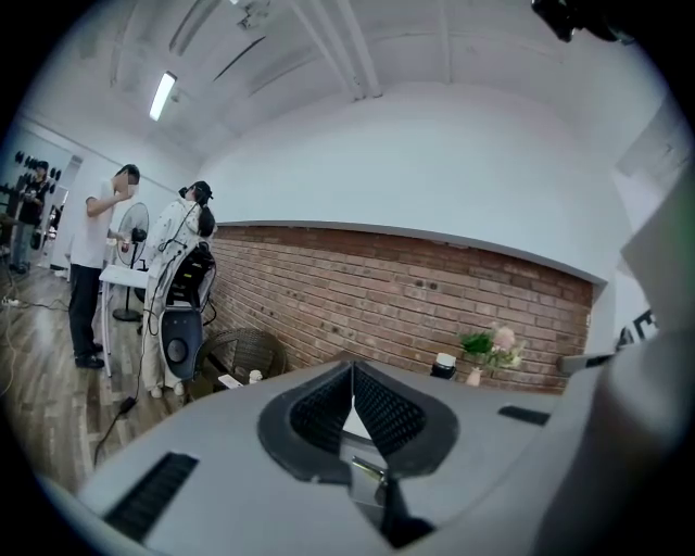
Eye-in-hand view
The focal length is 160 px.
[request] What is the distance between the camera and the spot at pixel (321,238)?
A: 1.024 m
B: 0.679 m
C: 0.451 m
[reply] A
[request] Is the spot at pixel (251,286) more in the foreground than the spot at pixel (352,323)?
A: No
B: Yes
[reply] A
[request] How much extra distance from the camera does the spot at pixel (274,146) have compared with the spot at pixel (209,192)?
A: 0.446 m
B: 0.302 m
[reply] A
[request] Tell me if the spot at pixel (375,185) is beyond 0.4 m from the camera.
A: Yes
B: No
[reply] A
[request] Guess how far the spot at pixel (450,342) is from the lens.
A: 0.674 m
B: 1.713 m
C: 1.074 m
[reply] A
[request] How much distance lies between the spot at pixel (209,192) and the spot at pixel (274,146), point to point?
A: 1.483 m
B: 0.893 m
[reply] B
